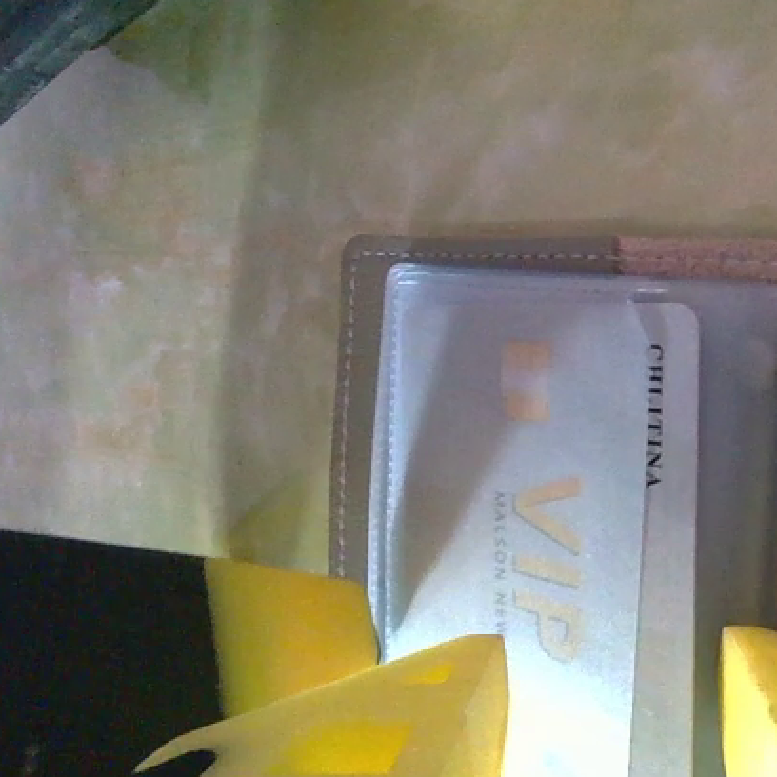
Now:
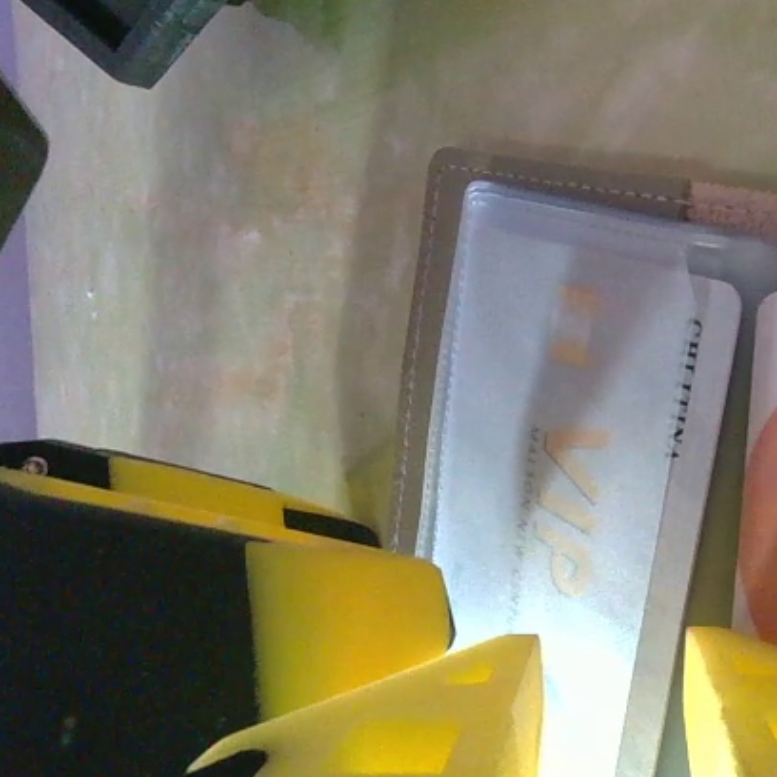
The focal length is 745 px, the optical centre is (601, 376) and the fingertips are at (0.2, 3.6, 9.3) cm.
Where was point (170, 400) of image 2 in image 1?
[11, 456]
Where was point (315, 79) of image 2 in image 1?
[179, 126]
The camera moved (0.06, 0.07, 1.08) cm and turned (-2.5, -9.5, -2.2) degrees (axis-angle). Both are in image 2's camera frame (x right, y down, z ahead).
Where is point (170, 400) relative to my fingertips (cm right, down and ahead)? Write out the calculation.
In image 1: (11, 456)
Lens distortion: too large to triangulate
Depth ≈ 27.8 cm
Right of the camera ≈ -16.3 cm
Down from the camera ≈ 0.9 cm
From the fingertips = (right, down, depth) - fingertips = (-16.3, 0.9, 27.8) - (0.2, 3.6, 9.3) = (-16.5, -2.7, 18.5) cm
Is that point where the fingertips would close? no
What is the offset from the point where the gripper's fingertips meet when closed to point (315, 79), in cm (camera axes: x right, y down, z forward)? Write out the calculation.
In image 1: (179, 126)
Lens distortion: small
Corrected for the turn = (179, 126) rotated by (2.5, 9.5, 2.2) degrees = (334, 96)
Disparity in x = 334 - 315 = 19 px
Pixels from centre = 334 - 601 = -267 px
Depth = (focal length × move right - pixels from centre × move ahead) / disparity = (745 × 0.06 - (-267) × 1.08) / 19 = (44.7 - (-288.36)) / 19 = 333.06 / 19 = 17.5 cm
Right of the camera = (x - centre x) × depth / focal length = (315 - 601) × 17.5 / 745 = -6.7 cm
Down from the camera = (y - centre y) × depth / focal length = (79 - 376) × 17.5 / 745 = -7.0 cm
From the fingertips = (right, down, depth) - fingertips = (-6.7, -7.0, 17.5) - (0.2, 3.6, 9.3) = (-6.9, -10.6, 8.2) cm
Is that point where the fingertips would close? no
